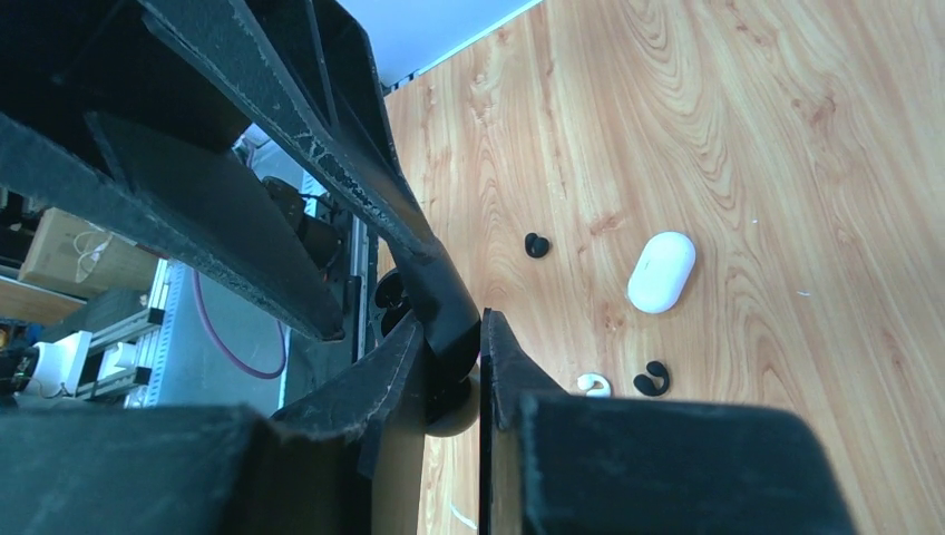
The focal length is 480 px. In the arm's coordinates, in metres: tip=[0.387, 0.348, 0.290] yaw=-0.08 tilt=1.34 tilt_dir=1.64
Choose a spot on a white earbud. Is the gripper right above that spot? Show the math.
White earbud: at (588, 379)
Going straight down, the gripper lands at: (647, 413)
Offset right in the picture ≈ -0.041 m
Offset up in the picture ≈ 0.029 m
Picture right, in the arm's axes = (cos(yaw), sin(yaw)) = (cos(-0.08), sin(-0.08)) = (0.997, -0.080)
Picture up, in the arm's axes = (-sin(yaw), cos(yaw)) = (0.080, 0.997)
Move = offset right × picture right + offset up × picture up = -0.041 × (0.997, -0.080) + 0.029 × (0.080, 0.997) = (-0.039, 0.032) m
Goal = tip + move = (0.387, 0.348) + (-0.039, 0.032) = (0.348, 0.380) m
Length of the move = √((-0.039)² + 0.032²) = 0.050 m
Lined up (within 0.02 m)? 0.050 ≥ 0.02, so no
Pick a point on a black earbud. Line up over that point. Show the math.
Black earbud: at (644, 385)
Going straight down, the gripper lands at: (647, 413)
Offset right in the picture ≈ 0.002 m
Offset up in the picture ≈ 0.019 m
Picture right, in the arm's axes = (cos(yaw), sin(yaw)) = (cos(-0.08), sin(-0.08)) = (0.997, -0.080)
Picture up, in the arm's axes = (-sin(yaw), cos(yaw)) = (0.080, 0.997)
Move = offset right × picture right + offset up × picture up = 0.002 × (0.997, -0.080) + 0.019 × (0.080, 0.997) = (0.004, 0.019) m
Goal = tip + move = (0.387, 0.348) + (0.004, 0.019) = (0.391, 0.367) m
Length of the move = √(0.004² + 0.019²) = 0.019 m
Already lined up (within 0.02 m)? 0.019 < 0.02, so yes
